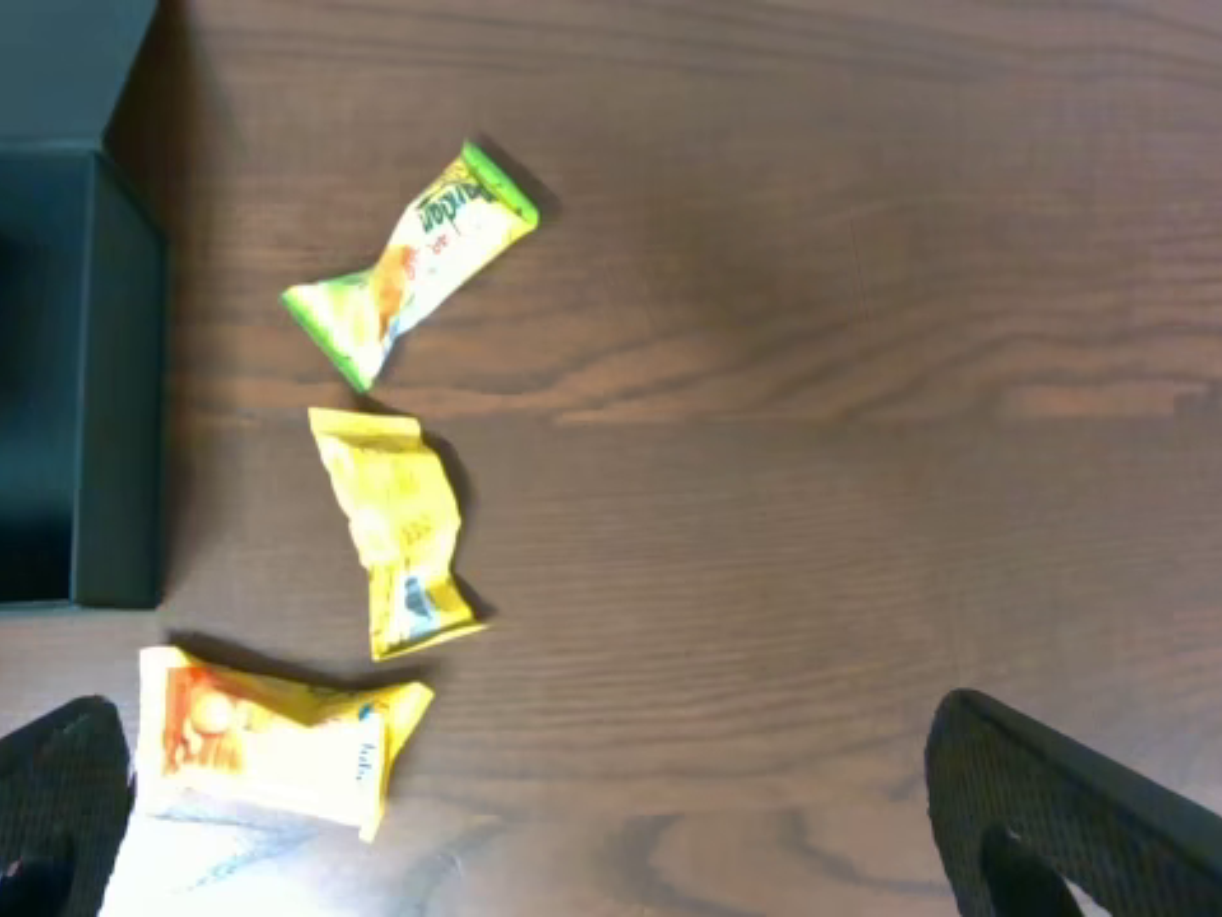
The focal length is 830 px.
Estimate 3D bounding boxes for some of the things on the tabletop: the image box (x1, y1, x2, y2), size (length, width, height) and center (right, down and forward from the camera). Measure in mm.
1. yellow snack packet: [311, 408, 484, 660]; [111, 49, 36]; [-93, 28, 358] mm
2. yellow snack packet: [283, 143, 540, 392]; [115, 53, 35]; [-92, -89, 381] mm

